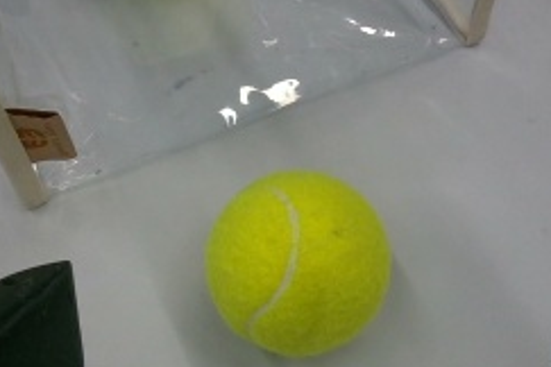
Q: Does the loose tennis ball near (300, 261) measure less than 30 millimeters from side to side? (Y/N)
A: N
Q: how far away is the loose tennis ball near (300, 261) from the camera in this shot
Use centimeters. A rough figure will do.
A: 15 centimeters or so.
